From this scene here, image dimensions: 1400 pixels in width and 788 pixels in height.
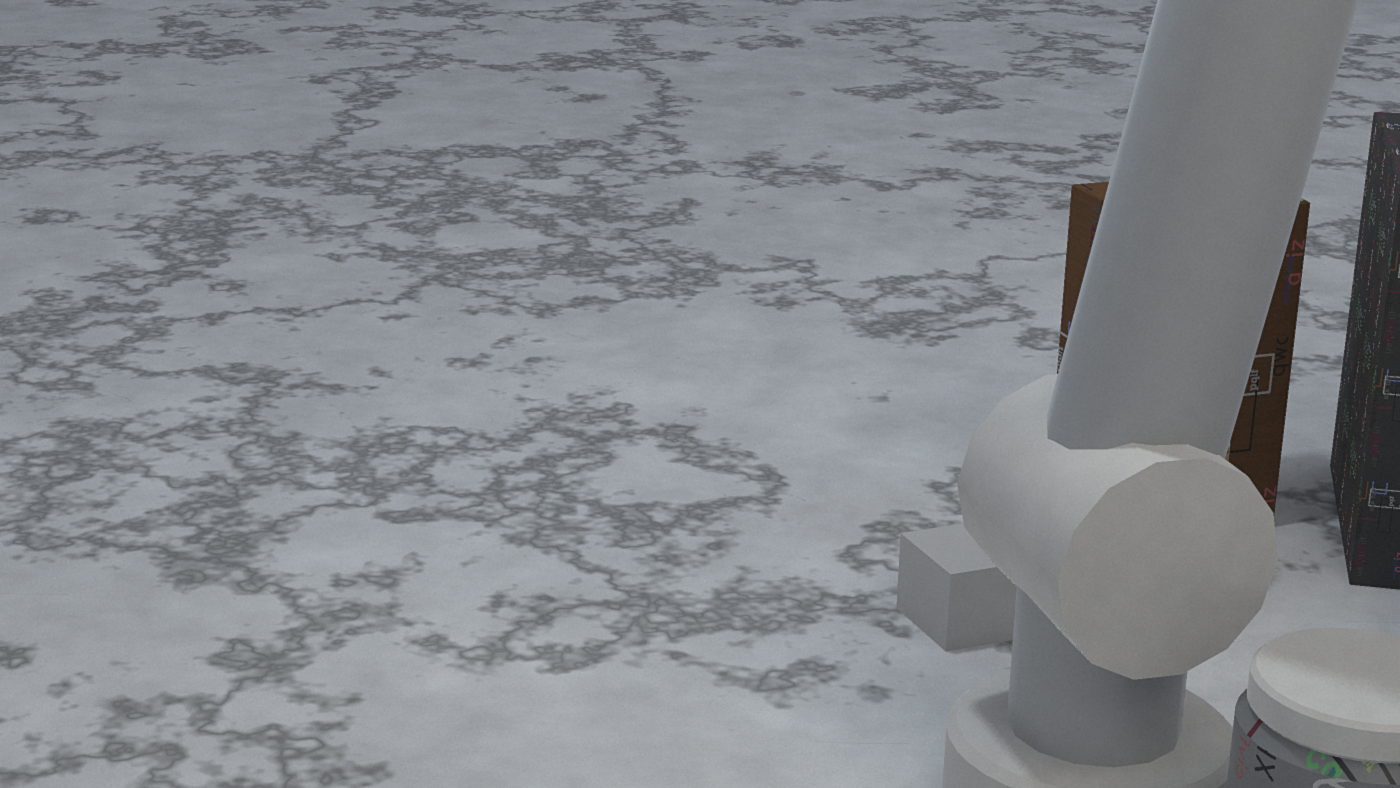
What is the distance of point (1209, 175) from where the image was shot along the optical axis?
0.822m

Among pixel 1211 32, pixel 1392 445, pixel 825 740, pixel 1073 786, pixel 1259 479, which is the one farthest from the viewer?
pixel 1259 479

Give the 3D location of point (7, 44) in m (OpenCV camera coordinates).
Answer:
(-0.701, -0.354, 2.319)

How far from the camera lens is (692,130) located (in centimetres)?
203.0

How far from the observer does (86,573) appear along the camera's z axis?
1.126 m

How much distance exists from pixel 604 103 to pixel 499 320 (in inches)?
25.62

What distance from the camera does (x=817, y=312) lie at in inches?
60.76

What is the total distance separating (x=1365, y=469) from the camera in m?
1.122

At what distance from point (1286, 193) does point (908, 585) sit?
0.329 metres

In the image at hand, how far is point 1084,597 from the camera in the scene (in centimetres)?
84.5

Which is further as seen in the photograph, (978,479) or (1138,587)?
(978,479)

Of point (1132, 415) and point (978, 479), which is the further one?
point (978, 479)

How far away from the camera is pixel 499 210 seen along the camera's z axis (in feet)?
5.800

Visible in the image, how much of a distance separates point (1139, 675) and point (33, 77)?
1.590 meters

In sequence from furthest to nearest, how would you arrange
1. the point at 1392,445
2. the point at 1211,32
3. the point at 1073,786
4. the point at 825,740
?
the point at 1392,445
the point at 825,740
the point at 1073,786
the point at 1211,32

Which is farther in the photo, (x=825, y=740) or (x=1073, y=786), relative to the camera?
(x=825, y=740)

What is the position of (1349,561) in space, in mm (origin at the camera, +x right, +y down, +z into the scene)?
(327, 84, 1152)

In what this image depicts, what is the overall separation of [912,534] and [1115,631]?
246 mm

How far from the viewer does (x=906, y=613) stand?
109.8 centimetres

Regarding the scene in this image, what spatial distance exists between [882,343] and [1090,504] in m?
0.654

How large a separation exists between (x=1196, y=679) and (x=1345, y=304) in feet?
2.021

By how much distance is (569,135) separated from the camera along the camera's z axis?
200.3cm

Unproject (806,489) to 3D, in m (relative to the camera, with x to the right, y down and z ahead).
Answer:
(0.058, 0.052, 1.248)
